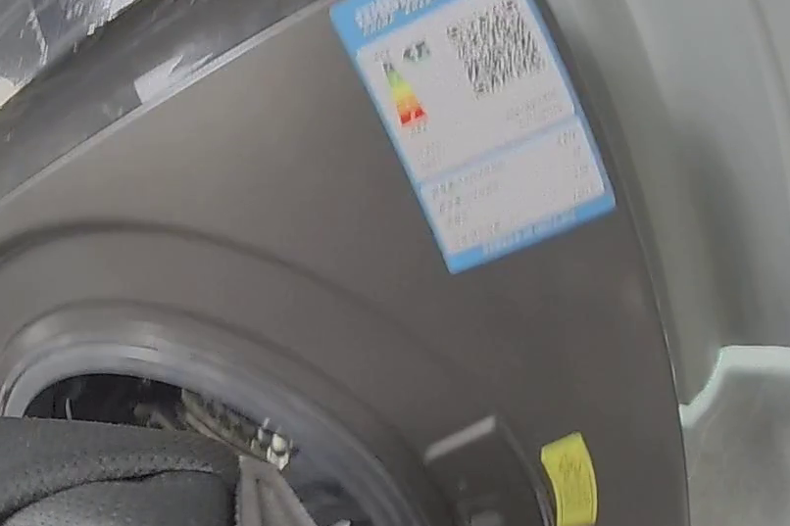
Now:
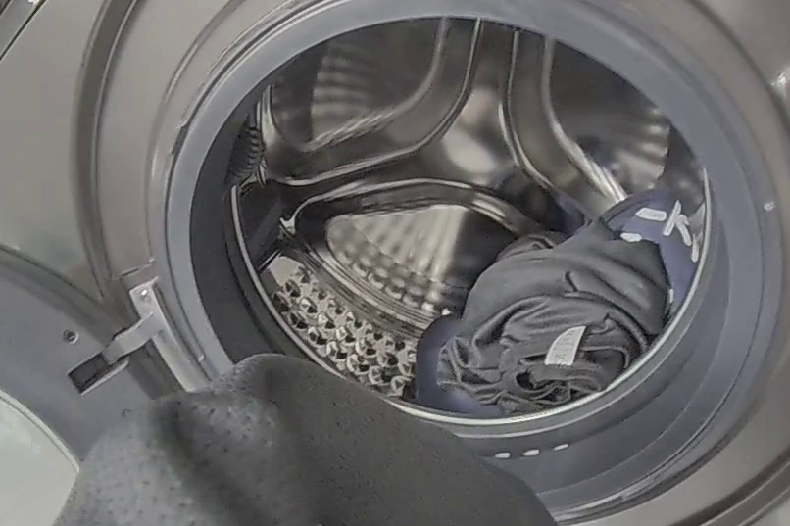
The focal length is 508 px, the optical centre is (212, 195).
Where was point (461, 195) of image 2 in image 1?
hidden
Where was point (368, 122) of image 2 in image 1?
hidden
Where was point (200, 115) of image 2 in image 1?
[17, 386]
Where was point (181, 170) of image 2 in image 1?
[9, 419]
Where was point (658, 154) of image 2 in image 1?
hidden
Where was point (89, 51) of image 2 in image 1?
out of view
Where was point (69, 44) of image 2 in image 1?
out of view
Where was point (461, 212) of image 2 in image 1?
hidden
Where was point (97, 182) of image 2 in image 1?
out of view
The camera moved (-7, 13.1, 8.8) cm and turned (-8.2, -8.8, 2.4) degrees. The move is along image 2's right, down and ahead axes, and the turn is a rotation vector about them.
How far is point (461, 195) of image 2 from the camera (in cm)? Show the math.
Same point in image 1: hidden, so can't triangulate
Depth ≈ 48.1 cm
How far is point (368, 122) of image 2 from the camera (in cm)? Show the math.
Same point in image 1: hidden, so can't triangulate
Depth ≈ 51.7 cm
